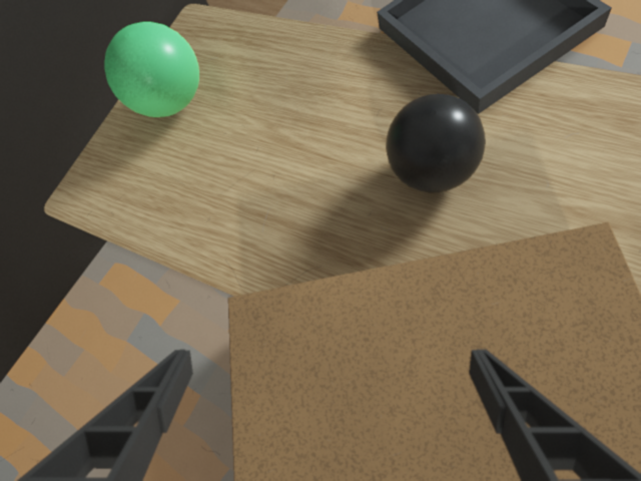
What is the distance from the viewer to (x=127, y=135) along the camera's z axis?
378 millimetres

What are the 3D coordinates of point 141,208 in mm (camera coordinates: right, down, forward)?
(-131, -23, 344)

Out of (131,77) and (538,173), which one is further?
(131,77)

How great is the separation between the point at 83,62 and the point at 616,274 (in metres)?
0.642

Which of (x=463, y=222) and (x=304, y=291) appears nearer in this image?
(x=304, y=291)

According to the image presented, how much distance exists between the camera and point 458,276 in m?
0.222

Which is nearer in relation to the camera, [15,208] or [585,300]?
[585,300]

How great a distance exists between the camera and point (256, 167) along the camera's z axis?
0.335 metres

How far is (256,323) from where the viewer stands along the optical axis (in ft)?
0.773

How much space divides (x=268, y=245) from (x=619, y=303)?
195mm

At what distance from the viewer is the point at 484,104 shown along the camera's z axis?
30.5 cm

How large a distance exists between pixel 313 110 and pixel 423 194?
10.8cm

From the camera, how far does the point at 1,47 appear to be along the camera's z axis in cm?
52.3

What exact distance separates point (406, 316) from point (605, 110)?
19.2cm

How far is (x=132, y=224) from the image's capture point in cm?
34.0

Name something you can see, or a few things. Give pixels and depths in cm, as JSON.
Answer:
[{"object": "tray", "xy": [489, 39], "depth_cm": 33.0}, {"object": "ball", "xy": [435, 143], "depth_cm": 24.9}]

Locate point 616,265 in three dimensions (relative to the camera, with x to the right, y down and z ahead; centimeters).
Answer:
(13.1, 1.1, 20.8)

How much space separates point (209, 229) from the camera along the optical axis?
1.057ft
